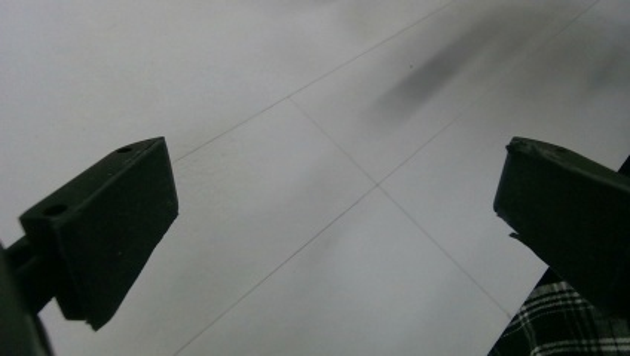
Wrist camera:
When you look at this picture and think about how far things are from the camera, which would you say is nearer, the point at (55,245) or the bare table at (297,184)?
The point at (55,245) is nearer the lens.

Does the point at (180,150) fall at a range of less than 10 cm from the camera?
no

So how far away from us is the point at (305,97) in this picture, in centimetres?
24 cm, roughly.

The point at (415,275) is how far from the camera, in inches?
7 in or so.

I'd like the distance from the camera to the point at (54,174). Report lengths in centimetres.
Somewhere near 19 cm.

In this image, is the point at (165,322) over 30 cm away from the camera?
no

